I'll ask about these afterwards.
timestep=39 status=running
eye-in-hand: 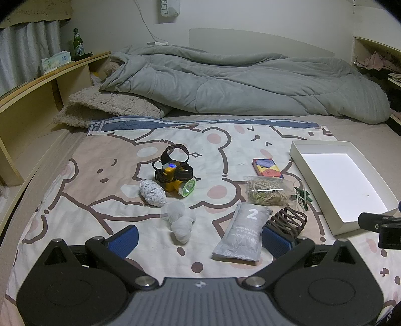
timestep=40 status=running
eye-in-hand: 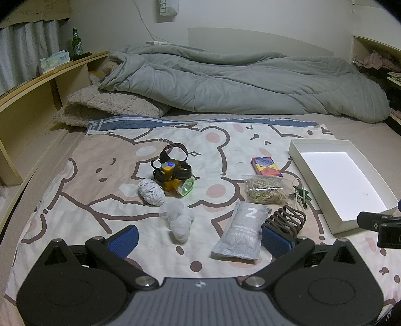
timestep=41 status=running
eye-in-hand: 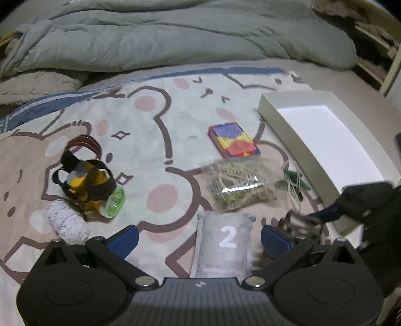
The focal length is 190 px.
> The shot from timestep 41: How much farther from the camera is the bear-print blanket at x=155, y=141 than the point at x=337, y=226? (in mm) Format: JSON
{"estimate_mm": 82}
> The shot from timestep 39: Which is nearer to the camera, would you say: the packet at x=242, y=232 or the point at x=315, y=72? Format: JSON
{"estimate": "packet at x=242, y=232"}
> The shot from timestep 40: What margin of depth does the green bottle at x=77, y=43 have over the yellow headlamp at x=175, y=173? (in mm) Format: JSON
{"estimate_mm": 373}
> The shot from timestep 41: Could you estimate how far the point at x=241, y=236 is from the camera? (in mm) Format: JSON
{"estimate_mm": 214}
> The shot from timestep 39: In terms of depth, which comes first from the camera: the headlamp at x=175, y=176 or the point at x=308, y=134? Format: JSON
{"estimate": "headlamp at x=175, y=176"}
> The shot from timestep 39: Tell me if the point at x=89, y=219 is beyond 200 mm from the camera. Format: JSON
{"estimate": true}
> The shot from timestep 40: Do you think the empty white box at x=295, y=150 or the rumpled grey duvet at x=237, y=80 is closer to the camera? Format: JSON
{"estimate": "empty white box"}
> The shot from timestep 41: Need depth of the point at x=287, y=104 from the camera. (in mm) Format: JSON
{"estimate_mm": 395}
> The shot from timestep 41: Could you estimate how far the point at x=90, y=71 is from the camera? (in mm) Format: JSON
{"estimate_mm": 432}
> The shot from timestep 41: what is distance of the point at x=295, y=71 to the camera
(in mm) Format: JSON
{"estimate_mm": 586}
